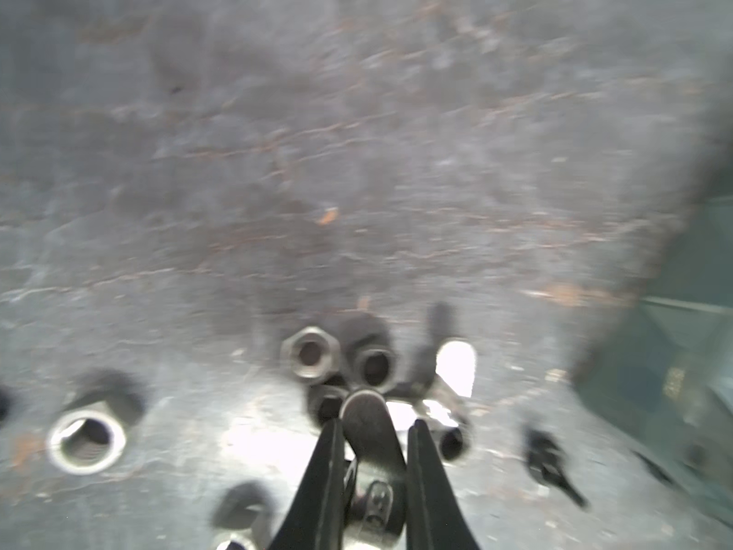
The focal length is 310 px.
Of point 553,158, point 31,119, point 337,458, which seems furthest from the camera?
point 553,158

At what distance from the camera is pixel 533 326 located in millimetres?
158

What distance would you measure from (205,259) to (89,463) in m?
0.079

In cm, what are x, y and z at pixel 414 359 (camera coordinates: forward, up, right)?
(14.6, -3.7, 2.3)

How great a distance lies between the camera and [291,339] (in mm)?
134

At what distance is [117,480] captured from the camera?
0.126 m

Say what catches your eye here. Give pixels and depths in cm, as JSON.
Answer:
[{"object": "loose nuts", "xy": [309, 357], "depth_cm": 13.5}, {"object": "table", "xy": [356, 143], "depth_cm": 13.3}, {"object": "silver wing nut", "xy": [369, 426], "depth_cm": 9.7}]

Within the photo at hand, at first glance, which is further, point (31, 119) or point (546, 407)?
point (546, 407)

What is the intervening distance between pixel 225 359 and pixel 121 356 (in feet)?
0.124

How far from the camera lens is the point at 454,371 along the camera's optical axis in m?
0.135

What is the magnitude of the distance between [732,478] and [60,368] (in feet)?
0.862

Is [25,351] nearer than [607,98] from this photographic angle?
Yes

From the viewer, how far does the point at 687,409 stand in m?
0.119

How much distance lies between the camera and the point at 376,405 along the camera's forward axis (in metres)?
0.098

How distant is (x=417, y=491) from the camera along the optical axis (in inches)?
2.78

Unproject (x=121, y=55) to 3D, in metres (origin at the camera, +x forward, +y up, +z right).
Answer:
(0.115, 0.077, -0.092)

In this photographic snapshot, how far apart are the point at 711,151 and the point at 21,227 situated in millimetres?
335

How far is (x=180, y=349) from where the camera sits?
4.97 inches
